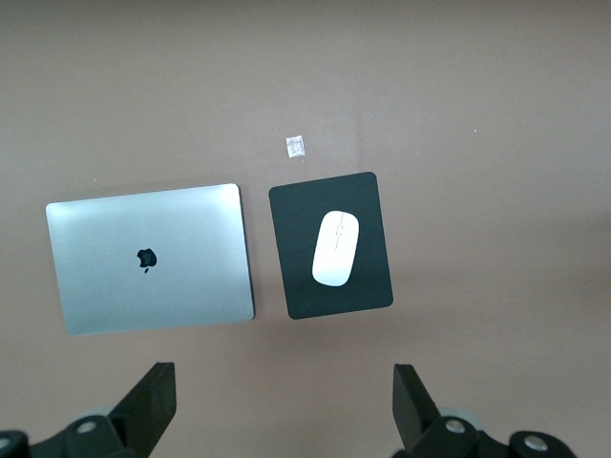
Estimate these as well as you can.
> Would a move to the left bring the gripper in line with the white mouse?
No
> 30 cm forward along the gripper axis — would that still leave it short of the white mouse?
Yes
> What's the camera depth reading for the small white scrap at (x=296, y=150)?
56 cm
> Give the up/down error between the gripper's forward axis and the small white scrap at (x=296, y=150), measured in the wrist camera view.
Up by 15 cm
